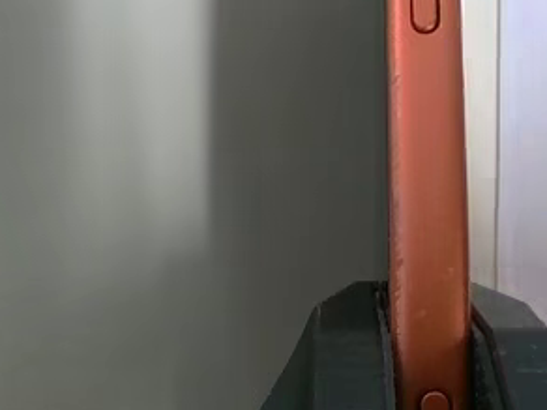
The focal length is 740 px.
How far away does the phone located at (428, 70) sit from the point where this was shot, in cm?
8.1
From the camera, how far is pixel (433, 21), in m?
0.083
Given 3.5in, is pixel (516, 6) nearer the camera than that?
no
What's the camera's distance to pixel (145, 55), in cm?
11.1
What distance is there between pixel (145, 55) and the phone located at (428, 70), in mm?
47
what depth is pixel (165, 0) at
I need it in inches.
4.6
